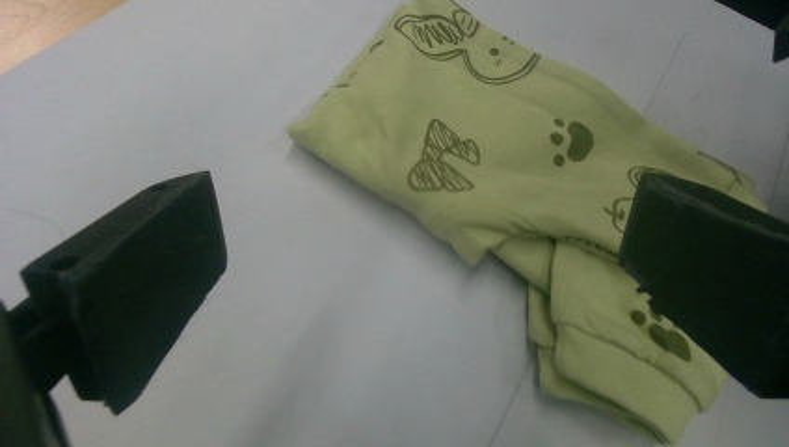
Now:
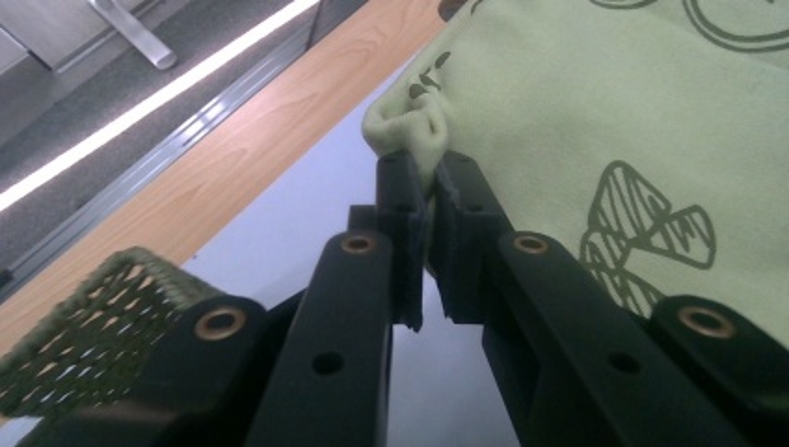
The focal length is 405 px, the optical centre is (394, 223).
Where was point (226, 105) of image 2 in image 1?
out of view
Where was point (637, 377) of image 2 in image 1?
on the gripper
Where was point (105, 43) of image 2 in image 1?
out of view
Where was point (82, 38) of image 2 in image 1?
out of view
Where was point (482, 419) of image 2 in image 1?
out of view
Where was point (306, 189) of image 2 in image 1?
out of view
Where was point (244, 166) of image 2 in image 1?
out of view
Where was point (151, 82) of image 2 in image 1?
out of view
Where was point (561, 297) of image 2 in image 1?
on the gripper
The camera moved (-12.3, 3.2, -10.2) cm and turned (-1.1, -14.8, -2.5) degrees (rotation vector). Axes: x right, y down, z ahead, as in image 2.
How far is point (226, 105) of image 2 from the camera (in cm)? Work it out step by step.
Match in image 1: out of view, so can't triangulate
Depth ≈ 119.4 cm
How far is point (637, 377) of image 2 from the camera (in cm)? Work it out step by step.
Match in image 1: it moves with the camera, so can't triangulate
Depth ≈ 5.2 cm
